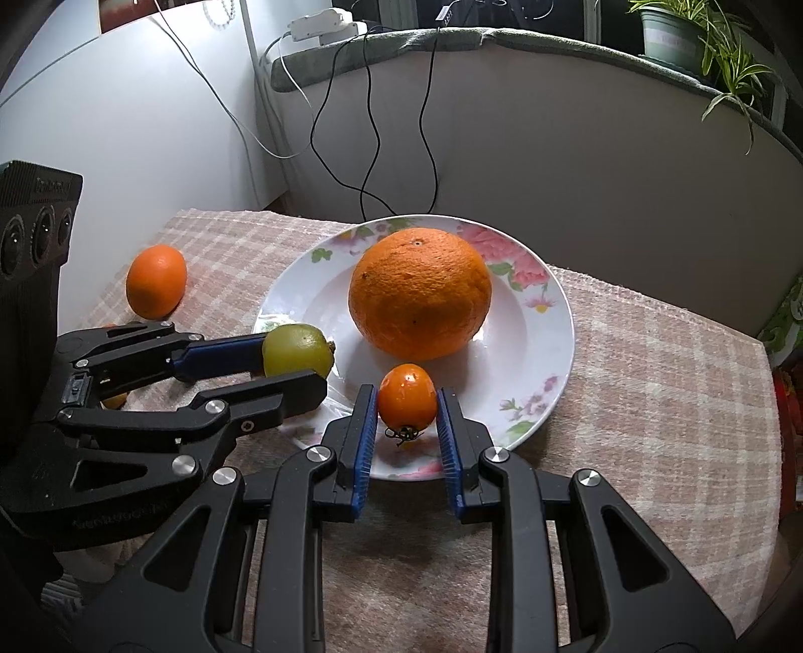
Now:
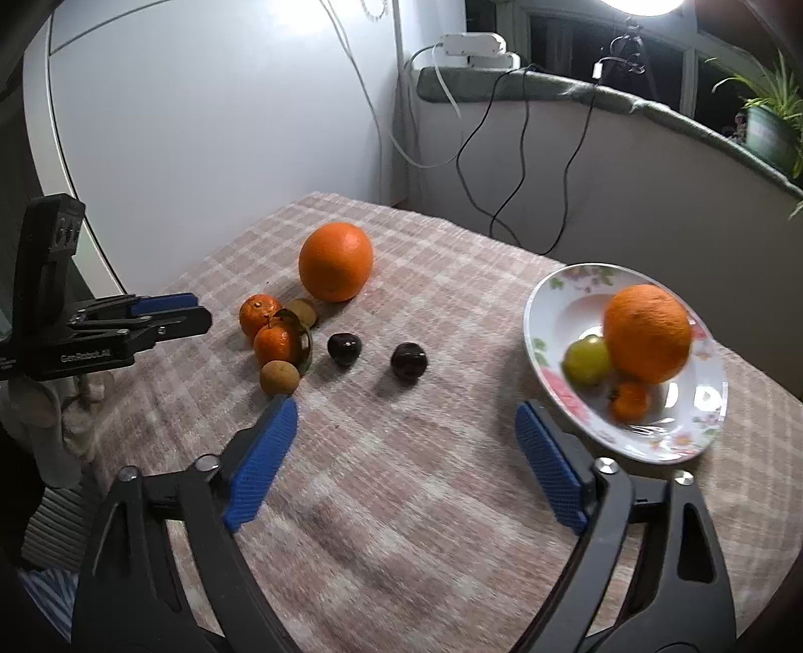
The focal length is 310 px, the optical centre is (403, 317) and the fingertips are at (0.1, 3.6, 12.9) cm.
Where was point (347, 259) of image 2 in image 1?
[154, 281]
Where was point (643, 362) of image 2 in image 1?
[380, 337]
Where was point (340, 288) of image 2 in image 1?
[152, 307]
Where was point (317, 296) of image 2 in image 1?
[142, 316]
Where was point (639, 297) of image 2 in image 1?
[380, 249]
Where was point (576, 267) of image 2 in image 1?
[352, 229]
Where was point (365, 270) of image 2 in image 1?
[177, 285]
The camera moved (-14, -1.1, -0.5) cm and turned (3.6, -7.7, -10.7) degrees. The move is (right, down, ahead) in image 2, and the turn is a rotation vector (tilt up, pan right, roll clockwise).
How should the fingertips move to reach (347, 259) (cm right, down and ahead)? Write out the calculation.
In image 1: (154, 281)
Lens distortion: too large to triangulate
Estimated depth ≈ 24.0 cm
Right of the camera = (x - centre x) × depth / focal length = (347 - 403) × 24.0 / 310 = -4.3 cm
Down from the camera = (y - centre y) × depth / focal length = (259 - 317) × 24.0 / 310 = -4.5 cm
Offset = (right, down, depth) - fingertips = (-4.3, -4.5, 24.0) - (0.1, 3.6, 12.9) = (-4.4, -8.1, 11.1) cm
Between the fingers? no
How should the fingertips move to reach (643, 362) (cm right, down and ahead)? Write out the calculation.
In image 1: (380, 337)
Lens distortion: too large to triangulate
Estimated depth ≈ 14.7 cm
Right of the camera ≈ 14.7 cm
Down from the camera ≈ 2.8 cm
Offset = (right, down, depth) - fingertips = (14.7, 2.8, 14.7) - (0.1, 3.6, 12.9) = (14.6, -0.8, 1.8) cm
Between the fingers? no
